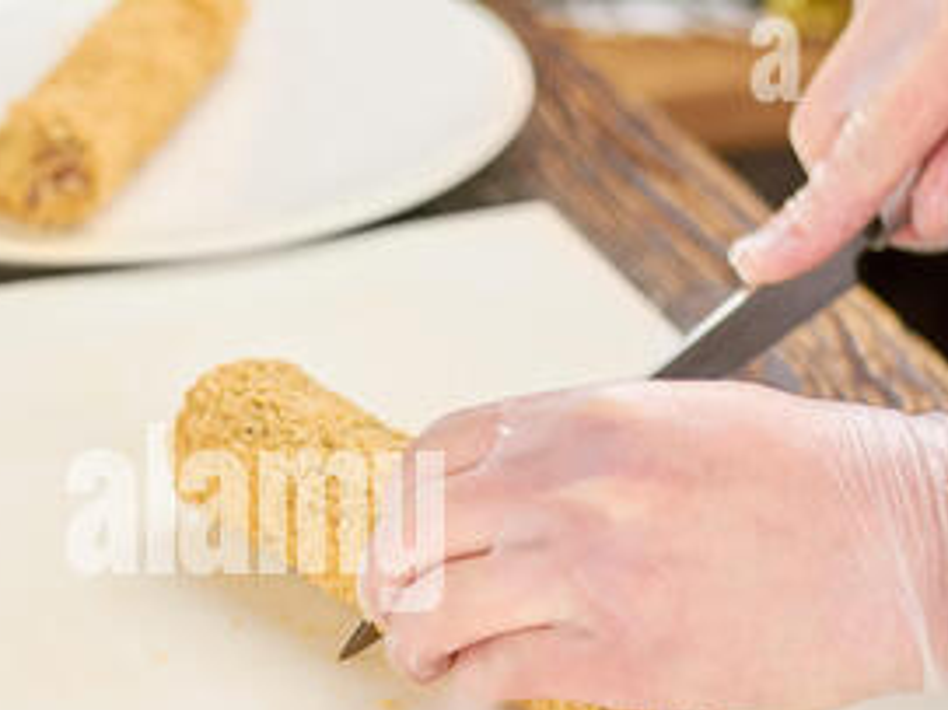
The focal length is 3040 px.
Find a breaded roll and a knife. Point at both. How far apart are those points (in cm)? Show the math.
Breaded roll: pixel (309, 445), depth ≈ 77.8 cm
Knife: pixel (750, 327), depth ≈ 81.3 cm
Gap in the image plane ≈ 12.3 cm
Depth gap = 81.3 - 77.8 = 3.5 cm
Straight-line distance = sqrt(gap in the image plane^2 + depth gap^2) = sqrt(12.3^2 + 3.5^2) = 12.8 cm
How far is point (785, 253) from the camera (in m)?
0.812
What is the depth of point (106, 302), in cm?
88.9
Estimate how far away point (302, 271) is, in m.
0.908
